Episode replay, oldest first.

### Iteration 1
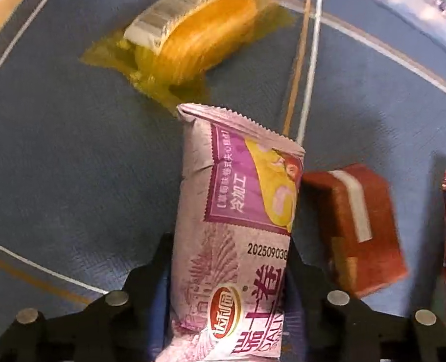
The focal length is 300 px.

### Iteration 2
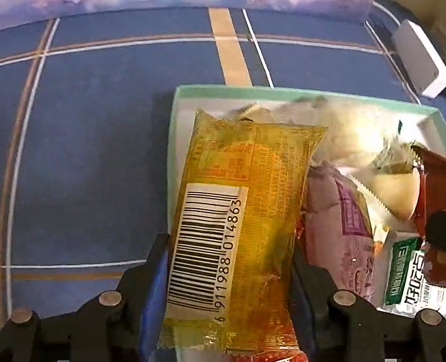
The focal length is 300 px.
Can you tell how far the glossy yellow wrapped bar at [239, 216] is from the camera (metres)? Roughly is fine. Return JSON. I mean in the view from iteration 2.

{"answer_m": 0.11}

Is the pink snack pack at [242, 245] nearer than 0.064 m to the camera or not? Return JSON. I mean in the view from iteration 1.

{"answer": false}

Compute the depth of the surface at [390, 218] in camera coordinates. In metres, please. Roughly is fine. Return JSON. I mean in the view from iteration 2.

{"answer_m": 0.22}

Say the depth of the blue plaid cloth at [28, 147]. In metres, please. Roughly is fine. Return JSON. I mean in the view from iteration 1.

{"answer_m": 0.14}

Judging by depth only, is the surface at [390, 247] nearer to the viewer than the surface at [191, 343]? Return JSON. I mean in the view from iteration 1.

{"answer": false}

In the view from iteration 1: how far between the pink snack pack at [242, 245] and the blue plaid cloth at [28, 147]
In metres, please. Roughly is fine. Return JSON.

{"answer_m": 0.13}

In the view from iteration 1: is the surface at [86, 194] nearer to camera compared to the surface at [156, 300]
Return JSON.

{"answer": false}

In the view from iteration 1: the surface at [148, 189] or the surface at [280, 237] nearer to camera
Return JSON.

{"answer": "surface at [280, 237]"}

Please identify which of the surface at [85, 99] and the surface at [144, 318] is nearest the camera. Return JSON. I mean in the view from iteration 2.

{"answer": "surface at [144, 318]"}

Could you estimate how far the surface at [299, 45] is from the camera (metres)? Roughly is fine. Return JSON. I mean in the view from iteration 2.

{"answer_m": 0.32}

